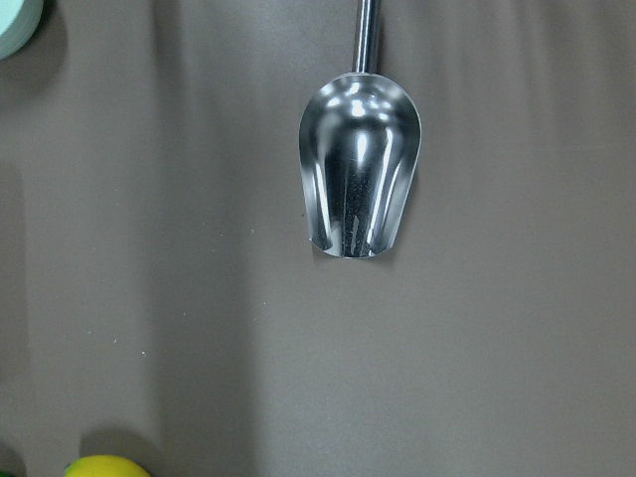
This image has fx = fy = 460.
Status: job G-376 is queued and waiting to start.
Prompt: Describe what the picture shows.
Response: A shiny metal tool lies on a plain grey-brown surface, with a pale rounded object partly visible at the top left and a yellow one at the bottom left.

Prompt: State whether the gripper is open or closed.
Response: No gripper is visible

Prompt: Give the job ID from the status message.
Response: G-376

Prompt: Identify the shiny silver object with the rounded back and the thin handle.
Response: It is a metal scoop.

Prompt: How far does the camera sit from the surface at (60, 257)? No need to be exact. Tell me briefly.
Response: It's roughly 16 inches from the lens.

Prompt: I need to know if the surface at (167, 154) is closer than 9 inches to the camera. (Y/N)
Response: N.

